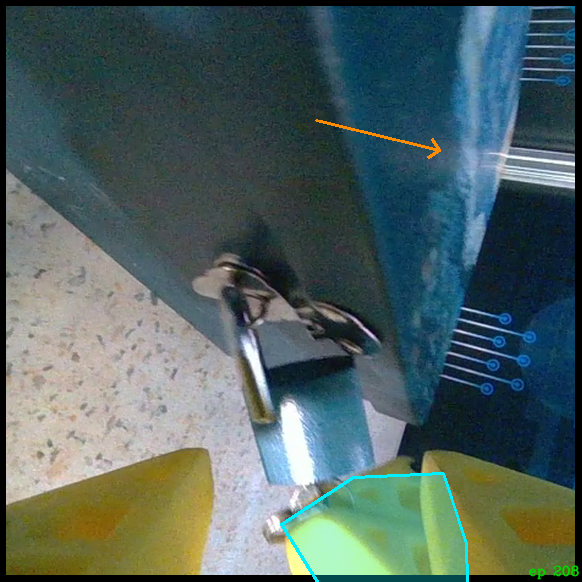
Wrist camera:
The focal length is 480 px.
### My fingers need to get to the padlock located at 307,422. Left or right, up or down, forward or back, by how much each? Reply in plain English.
You'd move 0.002 m to the left, 0.005 m up and 0.009 m forward.

